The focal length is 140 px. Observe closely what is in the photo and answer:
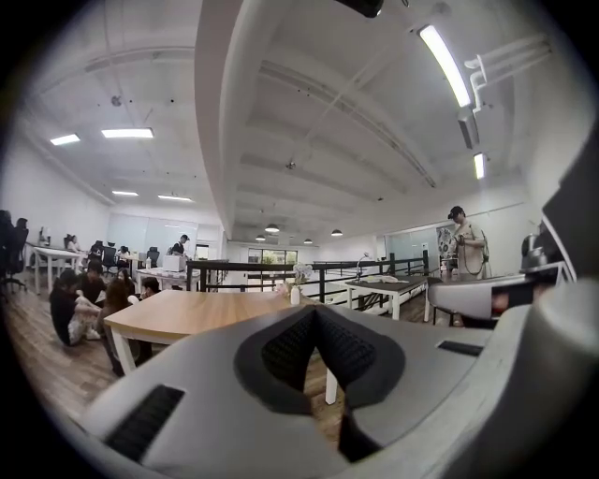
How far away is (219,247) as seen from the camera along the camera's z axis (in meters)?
4.77

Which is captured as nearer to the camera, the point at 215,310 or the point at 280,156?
the point at 215,310

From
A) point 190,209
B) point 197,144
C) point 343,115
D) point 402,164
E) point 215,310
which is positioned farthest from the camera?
point 190,209

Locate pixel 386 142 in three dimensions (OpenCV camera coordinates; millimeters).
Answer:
(1561, -1859, 2272)

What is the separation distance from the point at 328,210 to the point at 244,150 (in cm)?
446.4

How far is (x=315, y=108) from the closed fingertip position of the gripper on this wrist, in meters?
2.88

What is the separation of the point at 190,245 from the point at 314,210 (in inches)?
210.68

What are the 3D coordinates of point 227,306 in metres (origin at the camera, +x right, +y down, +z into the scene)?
(-0.506, 0.449, 0.783)

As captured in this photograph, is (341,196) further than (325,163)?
Yes

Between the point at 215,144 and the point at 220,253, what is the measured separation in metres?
4.55

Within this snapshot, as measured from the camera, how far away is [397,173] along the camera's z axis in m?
3.64

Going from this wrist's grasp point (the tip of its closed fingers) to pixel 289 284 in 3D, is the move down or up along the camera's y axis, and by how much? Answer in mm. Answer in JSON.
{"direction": "down", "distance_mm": 331}

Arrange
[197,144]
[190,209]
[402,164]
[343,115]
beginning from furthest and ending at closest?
[190,209], [402,164], [197,144], [343,115]

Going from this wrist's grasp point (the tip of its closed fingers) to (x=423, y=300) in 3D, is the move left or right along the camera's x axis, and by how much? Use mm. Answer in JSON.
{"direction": "right", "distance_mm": 2710}

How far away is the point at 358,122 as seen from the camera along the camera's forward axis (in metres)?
1.88

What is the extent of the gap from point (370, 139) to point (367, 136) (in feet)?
0.47

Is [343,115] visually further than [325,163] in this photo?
No

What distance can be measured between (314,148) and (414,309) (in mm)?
3954

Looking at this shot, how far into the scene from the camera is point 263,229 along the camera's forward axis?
6238 millimetres

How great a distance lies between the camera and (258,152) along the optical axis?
3051mm

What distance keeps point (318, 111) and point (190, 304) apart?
304.5cm

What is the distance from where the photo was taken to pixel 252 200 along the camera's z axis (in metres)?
5.33

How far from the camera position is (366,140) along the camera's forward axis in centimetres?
258.3

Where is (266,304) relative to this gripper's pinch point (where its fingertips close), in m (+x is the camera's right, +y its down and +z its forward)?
(-0.291, 0.423, 0.801)

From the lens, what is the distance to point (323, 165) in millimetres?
3592

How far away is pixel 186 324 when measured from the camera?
1.485ft

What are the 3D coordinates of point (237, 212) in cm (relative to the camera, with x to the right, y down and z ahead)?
(-309.2, -105.8, 586.0)
